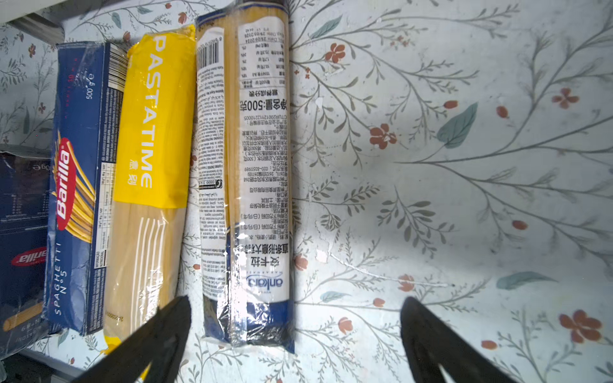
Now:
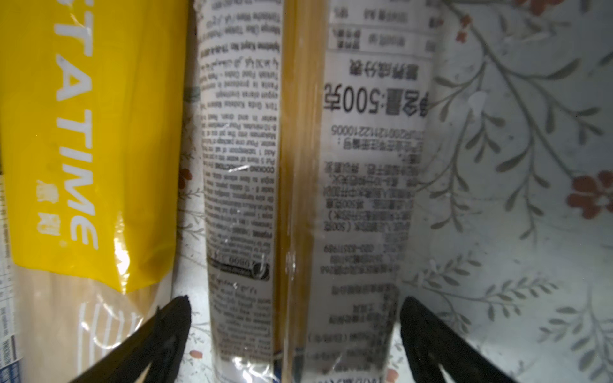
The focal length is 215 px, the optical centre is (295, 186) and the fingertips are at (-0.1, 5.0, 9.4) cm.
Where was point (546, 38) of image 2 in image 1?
[342, 71]
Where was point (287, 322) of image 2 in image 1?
[231, 210]
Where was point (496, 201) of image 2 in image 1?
[338, 147]
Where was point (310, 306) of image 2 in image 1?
[240, 198]
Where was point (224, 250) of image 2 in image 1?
[204, 178]
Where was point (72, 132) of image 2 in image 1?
[147, 135]
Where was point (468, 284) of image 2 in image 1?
[334, 195]
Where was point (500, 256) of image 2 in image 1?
[346, 177]
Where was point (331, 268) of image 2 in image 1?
[248, 178]
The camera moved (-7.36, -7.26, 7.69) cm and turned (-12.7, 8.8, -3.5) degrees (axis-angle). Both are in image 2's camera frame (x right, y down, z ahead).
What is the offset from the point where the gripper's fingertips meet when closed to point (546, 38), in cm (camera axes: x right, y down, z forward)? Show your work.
Match in image 1: (342, 71)
Lens distortion: small
Without the rotation = (342, 71) rotated by (12.7, -8.8, 3.5) degrees = (322, 7)
Disparity in x = 322 - 546 = -224 px
Pixels from centre = 322 - 295 = 27 px
Depth = (focal length * move right - pixels from centre * move ahead) / disparity = (215 * (-7.36) - 27 * 7.69) / (-224) = (-1582.4 - 207.63) / (-224) = -1790.03 / (-224) = 8.0 cm
Right of the camera: about 9.4 cm
Down from the camera: about -5.2 cm
Offset = (right, down, depth) - fingertips = (9.4, -5.2, 8.0) - (-0.1, 5.0, 9.4) = (9.5, -10.2, -1.4) cm
Between the fingers? no
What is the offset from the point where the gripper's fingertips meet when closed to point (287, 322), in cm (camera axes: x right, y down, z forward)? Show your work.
Match in image 1: (231, 210)
Lens distortion: small
Without the rotation = (231, 210) rotated by (12.7, -8.8, 3.5) degrees = (193, 157)
Disparity in y = 157 - 322 = -165 px
Pixels from centre = 157 - 186 = -29 px
Depth = (focal length * move down - pixels from centre * move ahead) / disparity = (215 * (-7.26) - (-29) * 7.69) / (-165) = (-1560.9 - (-223.01)) / (-165) = -1337.89 / (-165) = 8.1 cm
Right of the camera: about -0.3 cm
Down from the camera: about 4.8 cm
Offset = (right, down, depth) - fingertips = (-0.3, 4.8, 8.1) - (-0.1, 5.0, 9.4) = (-0.2, -0.2, -1.3) cm
Between the fingers? yes
